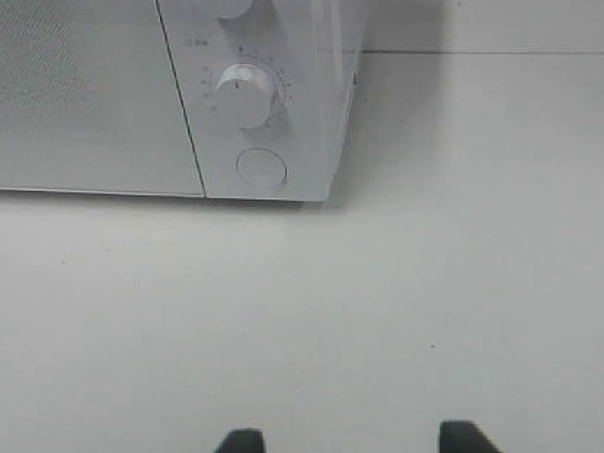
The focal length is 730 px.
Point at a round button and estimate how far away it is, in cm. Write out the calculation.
Pixel: (262, 169)
Edges: (237, 169), (285, 169)
Size in the image = 285 − 237 = 48 px
Actual size ≈ 3.4 cm
Distance = focal length × actual size / size in the image = 730 × 3.4 / 48 = 51.7 cm
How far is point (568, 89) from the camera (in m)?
0.634
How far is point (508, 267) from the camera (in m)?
0.492
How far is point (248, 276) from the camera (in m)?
0.499
